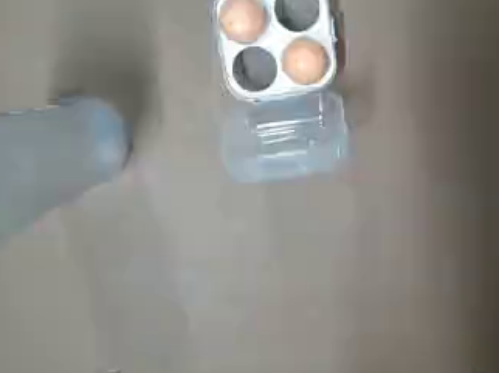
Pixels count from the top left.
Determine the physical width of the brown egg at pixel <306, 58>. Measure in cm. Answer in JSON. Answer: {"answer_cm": 4.0}
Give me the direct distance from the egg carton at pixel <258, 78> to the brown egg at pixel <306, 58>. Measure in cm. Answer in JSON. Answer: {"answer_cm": 6.1}
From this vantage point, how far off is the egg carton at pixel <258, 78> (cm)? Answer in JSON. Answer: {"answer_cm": 55.5}
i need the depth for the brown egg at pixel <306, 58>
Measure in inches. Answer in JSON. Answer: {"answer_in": 20.3}
